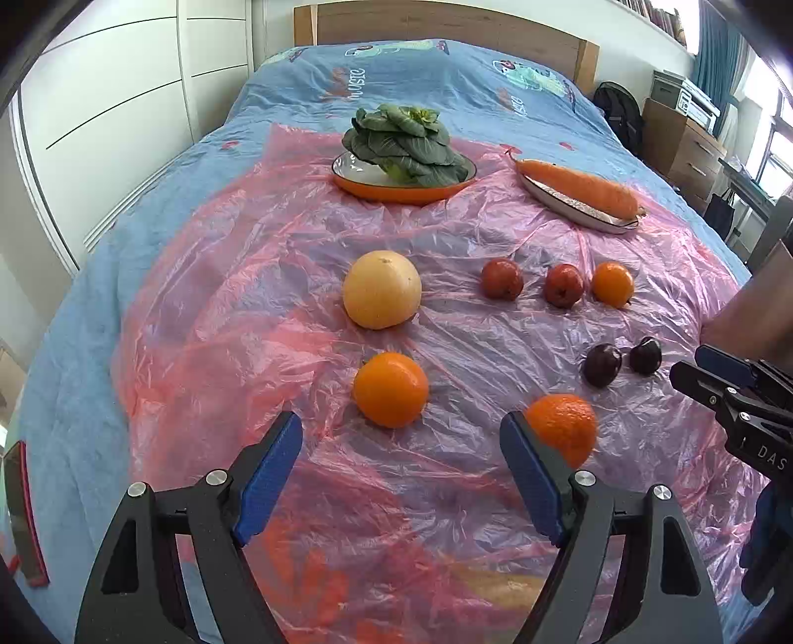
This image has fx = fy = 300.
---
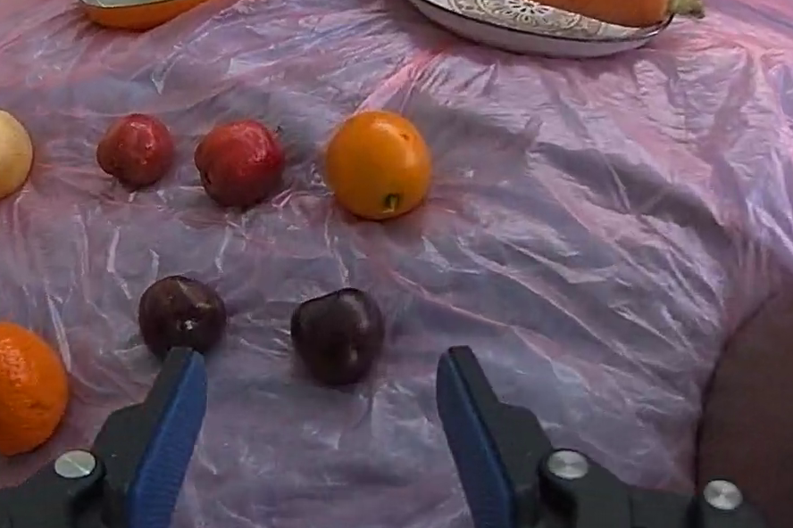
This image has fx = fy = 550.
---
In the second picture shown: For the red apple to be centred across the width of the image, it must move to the right.
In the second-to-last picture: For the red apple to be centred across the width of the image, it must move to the left.
